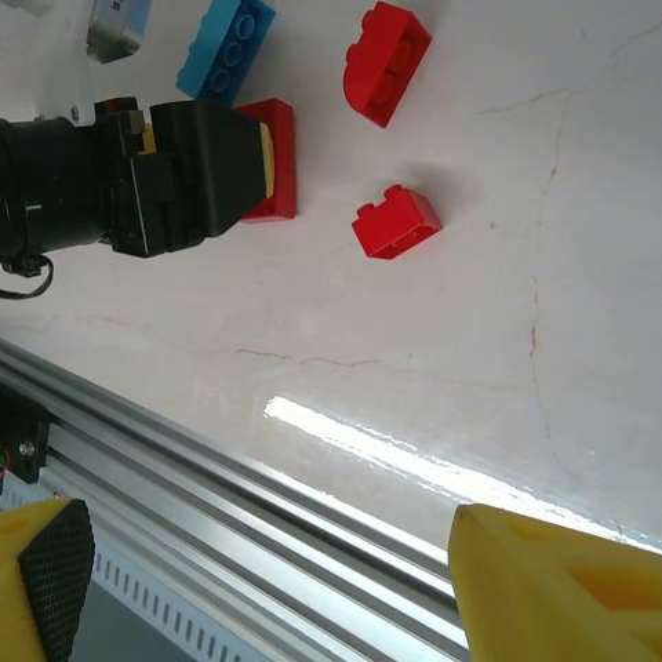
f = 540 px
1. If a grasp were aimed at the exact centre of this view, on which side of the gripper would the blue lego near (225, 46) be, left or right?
left
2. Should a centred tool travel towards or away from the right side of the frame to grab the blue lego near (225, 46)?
away from
